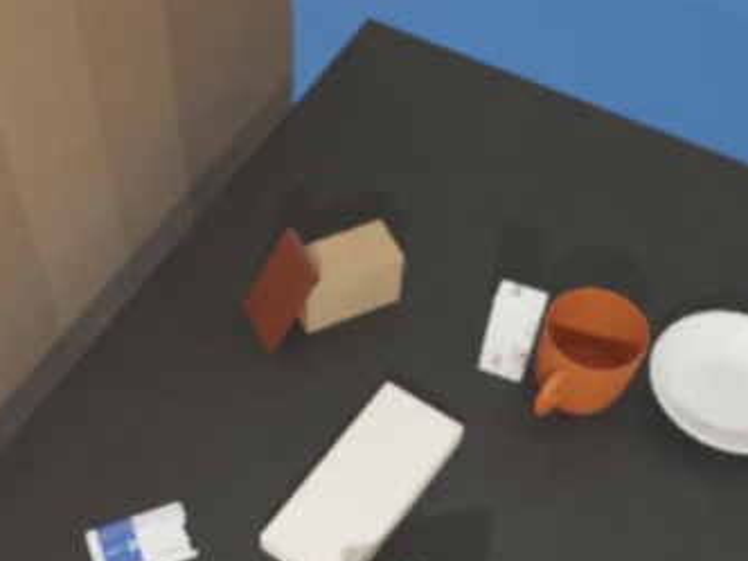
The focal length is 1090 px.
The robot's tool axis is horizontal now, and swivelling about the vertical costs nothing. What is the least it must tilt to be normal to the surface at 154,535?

90°

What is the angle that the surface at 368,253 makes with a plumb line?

89°

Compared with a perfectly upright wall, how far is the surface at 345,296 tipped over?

0°

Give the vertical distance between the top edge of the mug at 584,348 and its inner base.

80 millimetres

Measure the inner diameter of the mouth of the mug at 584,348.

89 millimetres

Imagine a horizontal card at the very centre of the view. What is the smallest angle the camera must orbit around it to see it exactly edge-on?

52°

